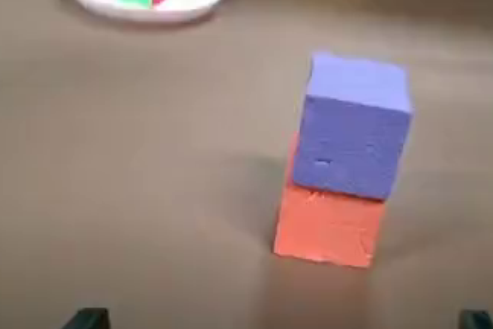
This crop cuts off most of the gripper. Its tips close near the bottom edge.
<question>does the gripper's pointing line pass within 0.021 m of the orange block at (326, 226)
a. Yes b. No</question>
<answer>b</answer>
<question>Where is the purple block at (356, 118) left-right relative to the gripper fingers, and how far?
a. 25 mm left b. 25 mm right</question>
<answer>b</answer>
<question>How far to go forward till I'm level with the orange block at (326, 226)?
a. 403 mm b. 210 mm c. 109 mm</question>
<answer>b</answer>
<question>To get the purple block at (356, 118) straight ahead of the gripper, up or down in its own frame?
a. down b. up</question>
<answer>b</answer>
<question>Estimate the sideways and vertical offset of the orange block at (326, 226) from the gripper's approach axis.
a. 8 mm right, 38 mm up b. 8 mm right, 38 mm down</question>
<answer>b</answer>
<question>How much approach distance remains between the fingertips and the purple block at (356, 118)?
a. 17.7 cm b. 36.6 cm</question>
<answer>a</answer>
